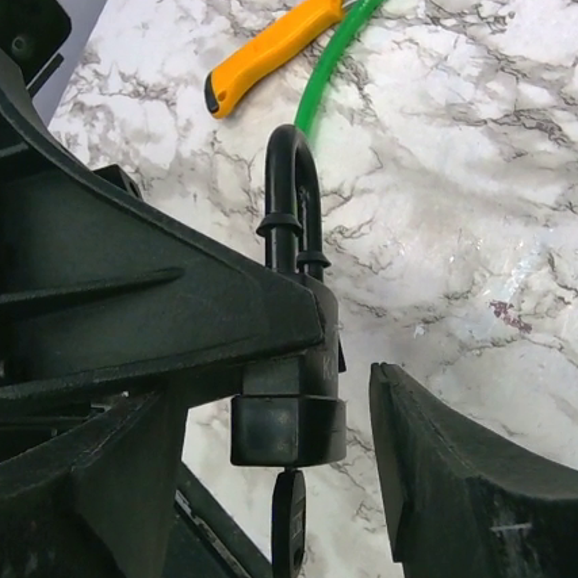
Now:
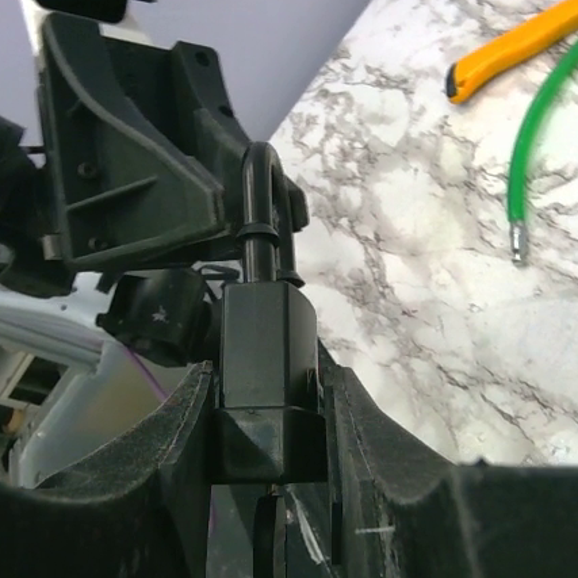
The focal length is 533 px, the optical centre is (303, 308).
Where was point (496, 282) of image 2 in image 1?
hidden
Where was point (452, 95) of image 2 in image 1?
[214, 110]
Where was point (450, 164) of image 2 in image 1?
[228, 187]
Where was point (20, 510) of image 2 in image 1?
on the gripper
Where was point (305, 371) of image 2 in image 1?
moved
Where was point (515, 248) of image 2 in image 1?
hidden
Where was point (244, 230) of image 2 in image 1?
moved
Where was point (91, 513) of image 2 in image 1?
on the gripper
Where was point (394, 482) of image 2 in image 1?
on the gripper
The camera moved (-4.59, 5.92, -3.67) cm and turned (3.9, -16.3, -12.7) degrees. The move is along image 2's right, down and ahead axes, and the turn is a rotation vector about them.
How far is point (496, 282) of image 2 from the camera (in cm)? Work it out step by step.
Same point in image 1: hidden, so can't triangulate
Estimated depth ≈ 37.5 cm
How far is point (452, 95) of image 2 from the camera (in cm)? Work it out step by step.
Same point in image 1: (214, 110)
Lens distortion: small
With the camera's turn undone = (214, 110) rotated by (-3.9, 16.3, 12.7) degrees = (407, 152)
Shift in y = 152 - 95 = 57 px
Pixels from centre = 152 - 308 = -156 px
Depth = (focal length * move down - pixels from centre * move ahead) / shift = (533 * 5.92 - (-156) * (-3.67)) / 57 = (3155.36 - 572.52) / 57 = 2582.84 / 57 = 45.3 cm
